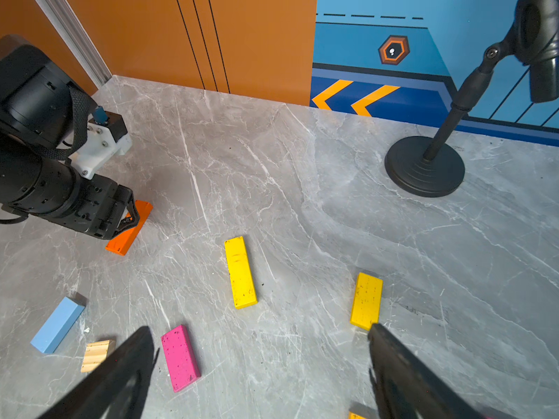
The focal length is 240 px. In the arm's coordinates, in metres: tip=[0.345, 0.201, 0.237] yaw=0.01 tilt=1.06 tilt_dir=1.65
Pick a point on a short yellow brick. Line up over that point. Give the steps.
Short yellow brick: pixel (366, 300)
Spot straight below the gripper: (285, 362)
Gap right in the image ~ 0.104 m
Gap up in the image ~ 0.062 m
Image right, in the arm's axes = (cos(yaw), sin(yaw)) = (cos(0.01), sin(0.01)) = (1.000, 0.010)
Image up, in the arm's axes = (-sin(yaw), cos(yaw)) = (-0.010, 1.000)
Move = gap right * image right + gap up * image up = 0.104 * (1.000, 0.010) + 0.062 * (-0.010, 1.000) = (0.103, 0.063) m
Target = tip + move = (0.345, 0.201) + (0.103, 0.063) = (0.448, 0.264) m
Length of the move = sqrt(0.103**2 + 0.063**2) = 0.121 m
Lined up already (within 0.02 m)? 0.121 >= 0.02, so no
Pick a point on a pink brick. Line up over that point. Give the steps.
Pink brick: pixel (181, 358)
Spot straight below the gripper: (285, 362)
Gap right in the image ~ -0.123 m
Gap up in the image ~ 0.003 m
Image right, in the arm's axes = (cos(yaw), sin(yaw)) = (cos(0.01), sin(0.01)) = (1.000, 0.010)
Image up, in the arm's axes = (-sin(yaw), cos(yaw)) = (-0.010, 1.000)
Move = gap right * image right + gap up * image up = -0.123 * (1.000, 0.010) + 0.003 * (-0.010, 1.000) = (-0.123, 0.002) m
Target = tip + move = (0.345, 0.201) + (-0.123, 0.002) = (0.222, 0.203) m
Length of the move = sqrt((-0.123)**2 + 0.002**2) = 0.123 m
Lined up already (within 0.02 m)? 0.123 >= 0.02, so no
